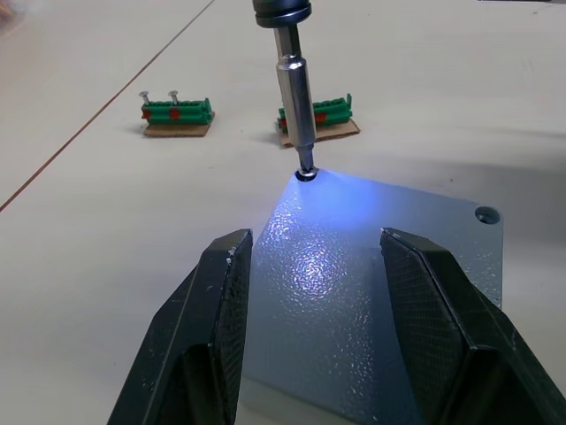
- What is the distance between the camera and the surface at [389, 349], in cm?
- Roughly 8.3cm
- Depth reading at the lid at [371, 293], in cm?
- Roughly 9.4cm
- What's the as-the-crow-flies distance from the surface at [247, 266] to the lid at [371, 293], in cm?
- Roughly 3.4cm
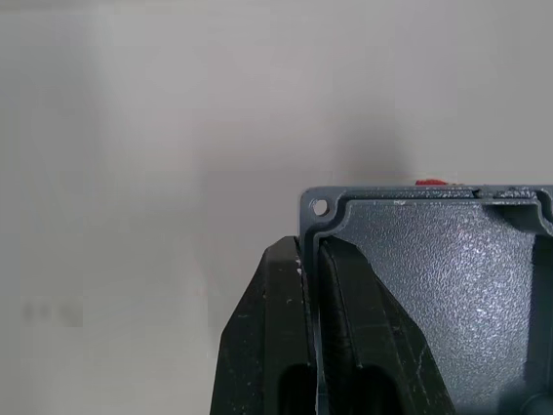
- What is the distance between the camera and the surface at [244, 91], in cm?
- Roughly 14.2cm
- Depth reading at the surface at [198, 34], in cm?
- Roughly 14.3cm
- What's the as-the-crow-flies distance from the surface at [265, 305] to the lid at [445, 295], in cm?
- Roughly 5.6cm
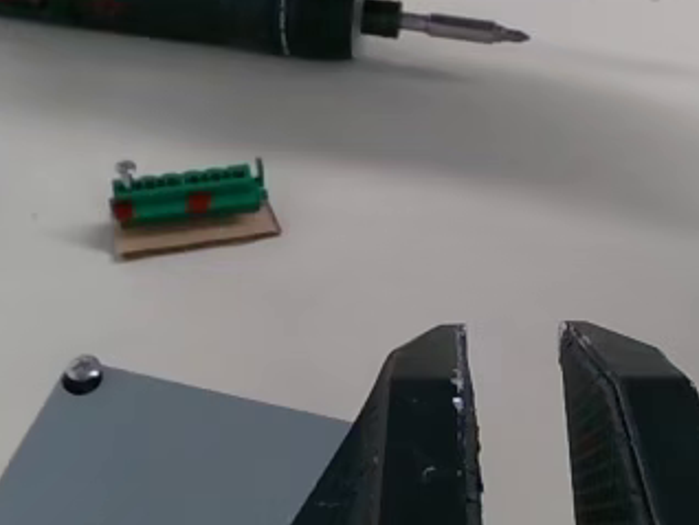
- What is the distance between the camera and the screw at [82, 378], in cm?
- Roughly 17.7cm
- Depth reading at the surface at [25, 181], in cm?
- Roughly 29.7cm
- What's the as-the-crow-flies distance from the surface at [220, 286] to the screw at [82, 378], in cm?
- Roughly 9.5cm
